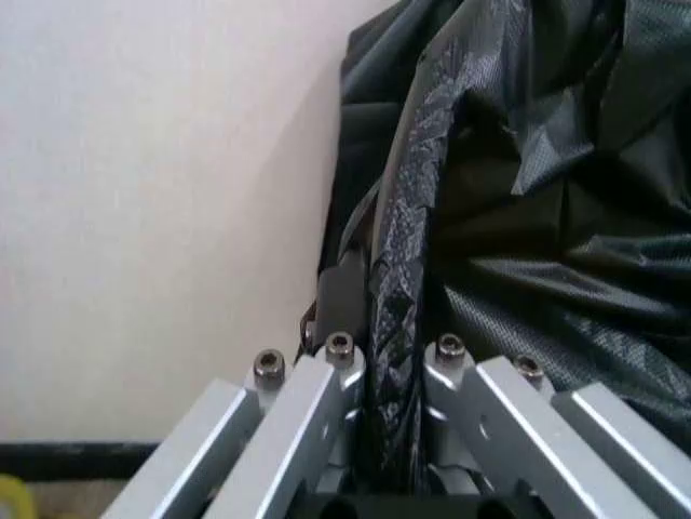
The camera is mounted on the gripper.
> Which object lies further away from the lens, the spot at (34,27) or the spot at (42,346)?
the spot at (42,346)
> How far does the spot at (254,289) lie from the point of view of this shot?
about 410 millimeters
> Find the depth of the spot at (79,224).
about 352 millimeters
